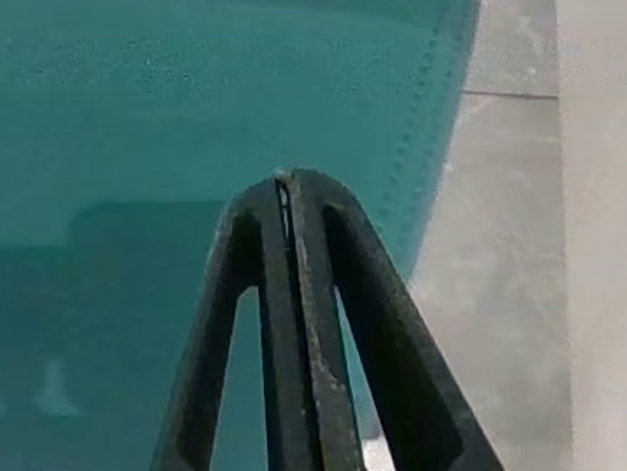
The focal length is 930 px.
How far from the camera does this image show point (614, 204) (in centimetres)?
71.9

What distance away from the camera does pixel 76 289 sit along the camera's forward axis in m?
0.222

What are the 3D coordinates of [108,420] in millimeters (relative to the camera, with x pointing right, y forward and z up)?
(-47, 208, -42)

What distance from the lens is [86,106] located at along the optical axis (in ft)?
0.794

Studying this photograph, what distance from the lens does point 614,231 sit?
27.94 inches

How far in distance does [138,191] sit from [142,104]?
2.6cm

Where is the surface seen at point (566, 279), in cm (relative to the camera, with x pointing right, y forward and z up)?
(22.8, 87.6, -4.0)

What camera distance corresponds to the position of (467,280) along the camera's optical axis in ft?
2.907

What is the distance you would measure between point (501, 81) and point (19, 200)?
840 mm

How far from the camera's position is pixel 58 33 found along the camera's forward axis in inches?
9.87

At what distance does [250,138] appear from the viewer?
24.3 cm

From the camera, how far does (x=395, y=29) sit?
27.0cm

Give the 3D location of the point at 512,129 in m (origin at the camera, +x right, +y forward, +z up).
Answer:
(0.201, 0.978, 0.109)

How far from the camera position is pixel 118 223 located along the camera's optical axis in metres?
0.229
